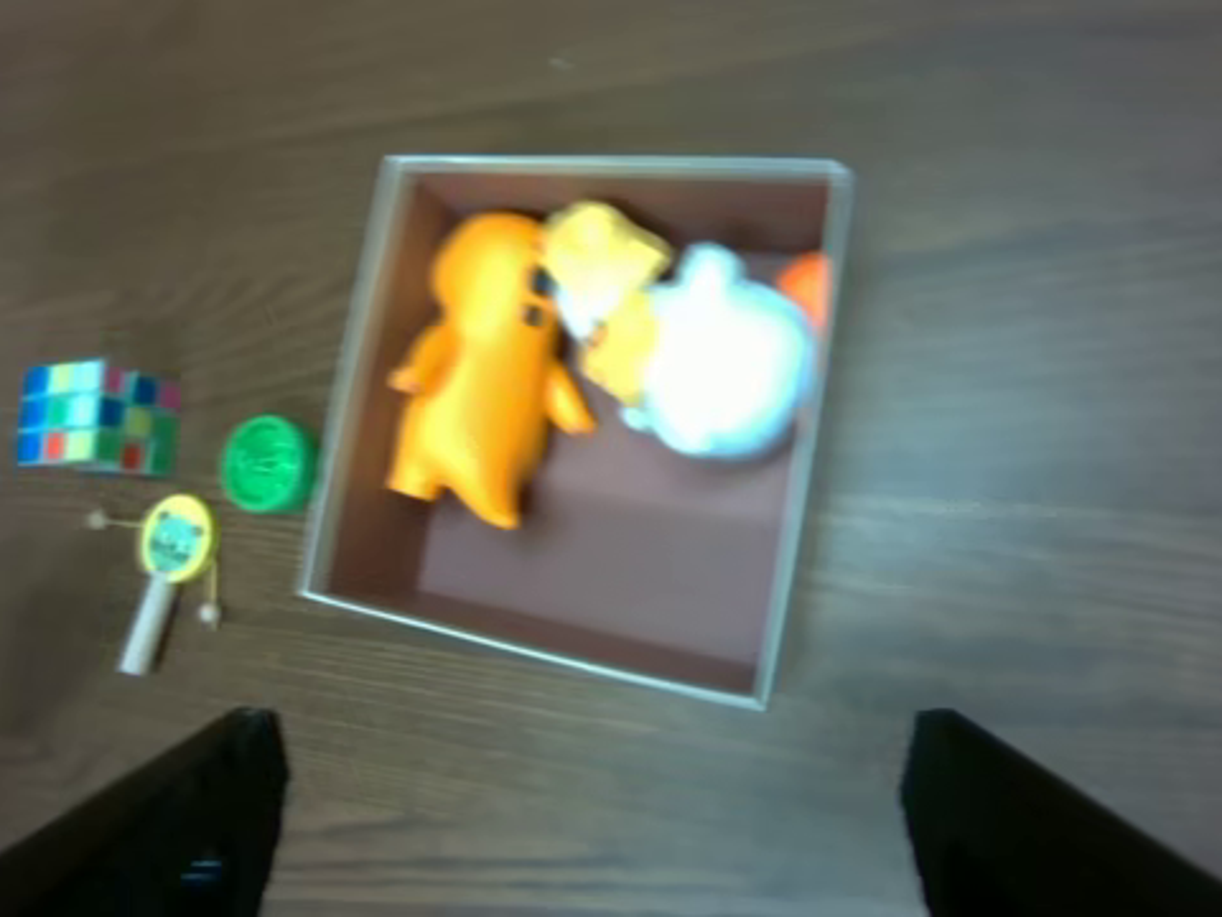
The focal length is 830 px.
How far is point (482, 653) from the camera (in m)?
0.406
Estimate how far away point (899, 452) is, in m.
0.354
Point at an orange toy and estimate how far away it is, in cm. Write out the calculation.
Location: (482, 378)
Opposite edges: (419, 338), (581, 399)
Span in the image = √((581 − 419)² + (399 − 338)²) = 173 px
True span ≈ 7.9 cm
Distance from the camera = focal length × true span / span in the image = 830 × 7.9 / 173 = 37.9 cm
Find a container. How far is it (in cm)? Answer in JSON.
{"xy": [630, 589], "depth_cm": 38.4}
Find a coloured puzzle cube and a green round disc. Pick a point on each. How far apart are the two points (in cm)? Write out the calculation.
Coloured puzzle cube: pixel (98, 408), depth ≈ 44.1 cm
Green round disc: pixel (268, 459), depth ≈ 43.9 cm
Difference across the image ≈ 9.7 cm
Depth difference = 44.1 − 43.9 = 0.2 cm
Distance = √(difference across the image² + depth difference²) = √(9.7² + 0.2²) = 9.7 cm
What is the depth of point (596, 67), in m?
0.431
